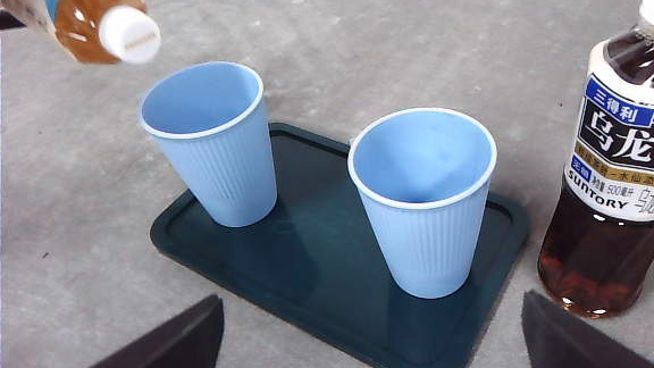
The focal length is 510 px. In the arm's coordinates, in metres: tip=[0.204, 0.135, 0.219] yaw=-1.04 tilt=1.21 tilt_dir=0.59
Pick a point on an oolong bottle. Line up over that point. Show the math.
Oolong bottle: pixel (630, 166)
Where the gripper would land: below the picture
Gap right in the picture ≈ 0.107 m
Gap up in the picture ≈ 0.108 m
Picture right, in the arm's axes = (cos(yaw), sin(yaw)) = (cos(-1.04), sin(-1.04)) = (0.506, -0.862)
Picture up, in the arm's axes = (-sin(yaw), cos(yaw)) = (0.862, 0.506)
Move = gap right × picture right + gap up × picture up = 0.107 × (0.506, -0.862) + 0.108 × (0.862, 0.506) = (0.147, -0.038) m
New position = tip + move = (0.204, 0.135) + (0.147, -0.038) = (0.351, 0.097) m
Length of the move = √(0.147² + (-0.038)²) = 0.152 m
Lined up before moving (within 0.02 m)? 0.152 ≥ 0.02, so no
